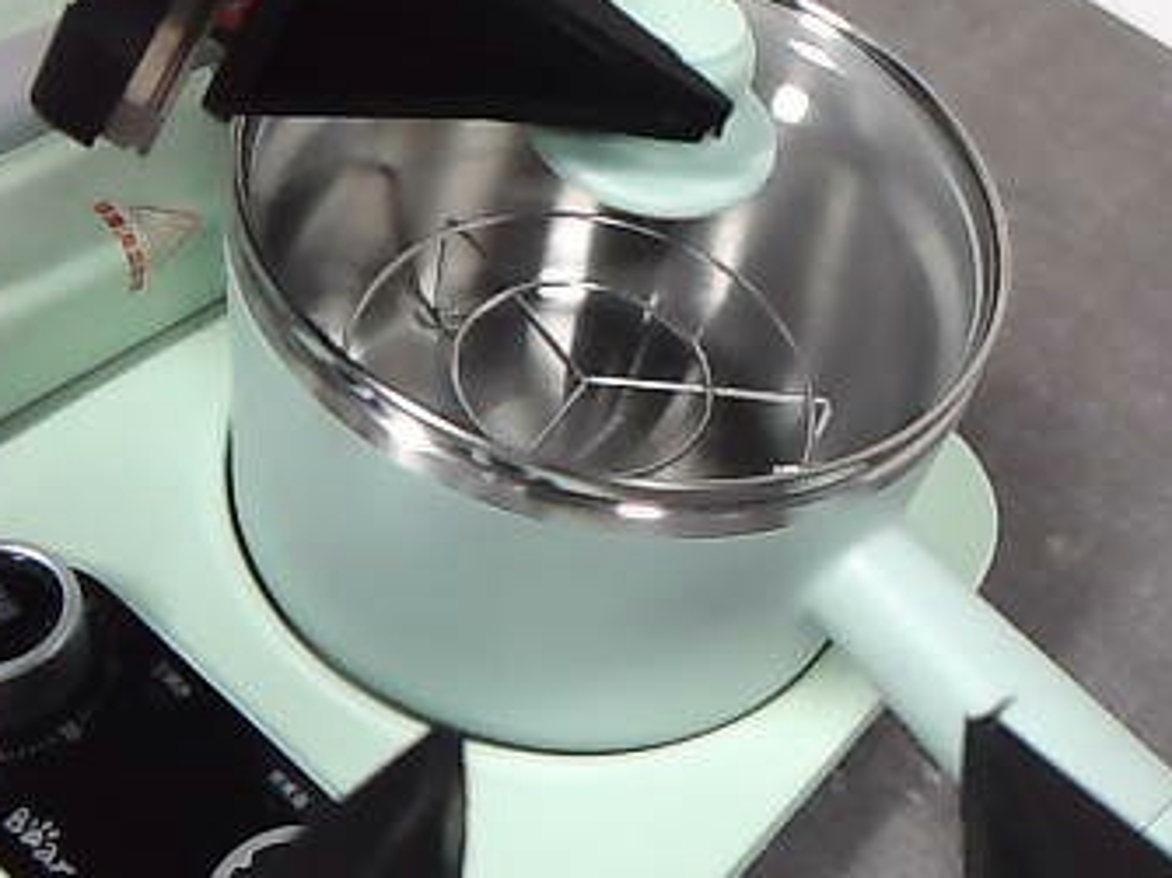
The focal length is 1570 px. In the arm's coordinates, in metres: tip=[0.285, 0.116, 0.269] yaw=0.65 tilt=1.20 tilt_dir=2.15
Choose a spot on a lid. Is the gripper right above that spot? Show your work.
Lid: pixel (876, 211)
Where the gripper would land: below the image
Gap right in the image ≈ 0.052 m
Gap up in the image ≈ 0.209 m
Image right, in the arm's axes = (cos(yaw), sin(yaw)) = (cos(0.65), sin(0.65)) = (0.796, 0.605)
Image up, in the arm's axes = (-sin(yaw), cos(yaw)) = (-0.605, 0.796)
Move = gap right × image right + gap up × image up = 0.052 × (0.796, 0.605) + 0.209 × (-0.605, 0.796) = (-0.085, 0.198) m
Target = tip + move = (0.285, 0.116) + (-0.085, 0.198) = (0.200, 0.314) m
Distance to move = √((-0.085)² + 0.198²) = 0.215 m
Lined up (within 0.02 m)? 0.215 ≥ 0.02, so no
